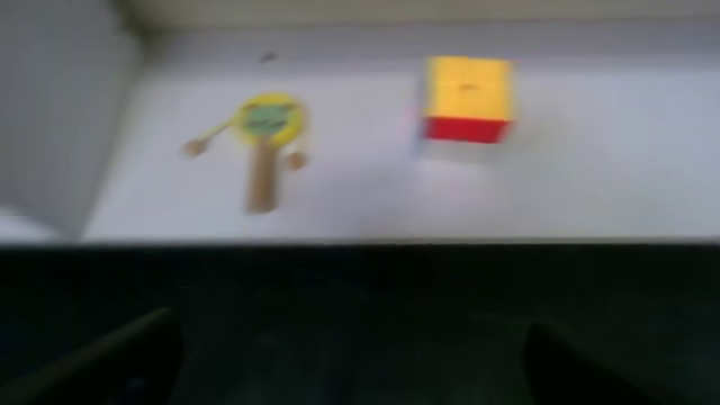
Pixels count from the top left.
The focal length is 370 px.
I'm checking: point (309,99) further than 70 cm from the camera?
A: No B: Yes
A
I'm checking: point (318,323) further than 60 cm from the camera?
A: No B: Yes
A
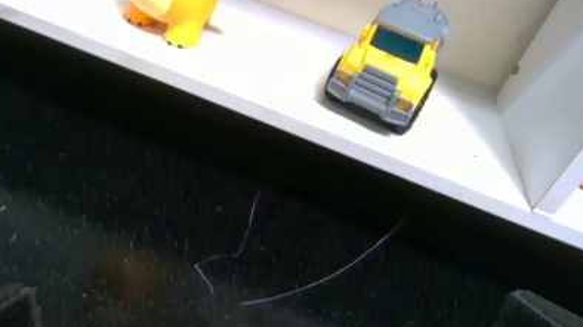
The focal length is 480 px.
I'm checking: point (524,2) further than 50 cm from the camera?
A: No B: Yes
A
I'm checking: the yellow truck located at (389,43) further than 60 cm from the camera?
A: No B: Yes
A
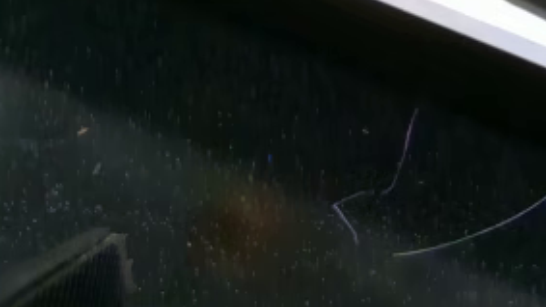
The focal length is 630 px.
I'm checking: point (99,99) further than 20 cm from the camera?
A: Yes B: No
A
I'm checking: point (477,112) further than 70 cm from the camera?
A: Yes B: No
B
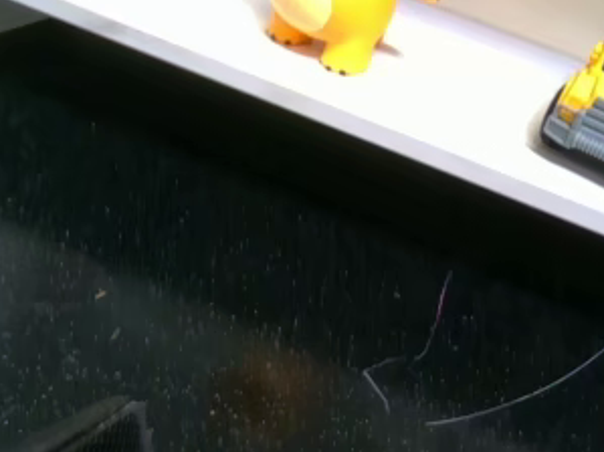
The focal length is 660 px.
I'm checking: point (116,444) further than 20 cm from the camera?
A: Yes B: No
B
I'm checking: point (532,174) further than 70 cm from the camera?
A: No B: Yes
A
